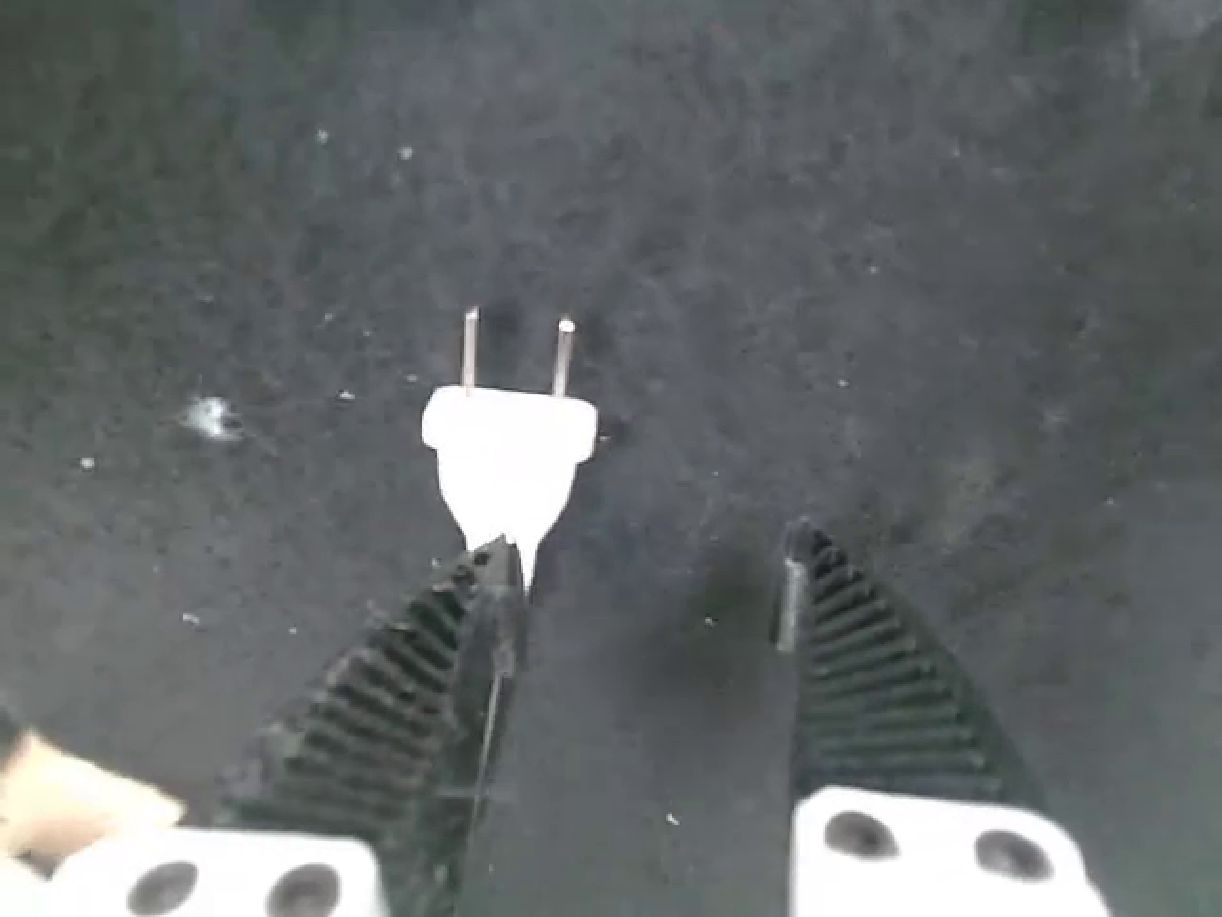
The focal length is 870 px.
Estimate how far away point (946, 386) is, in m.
0.131
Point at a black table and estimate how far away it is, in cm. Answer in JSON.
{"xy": [955, 232], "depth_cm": 12.1}
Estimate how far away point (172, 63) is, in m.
0.110
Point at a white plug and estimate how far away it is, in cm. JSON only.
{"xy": [508, 447], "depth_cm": 12.9}
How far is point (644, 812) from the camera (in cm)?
16.7
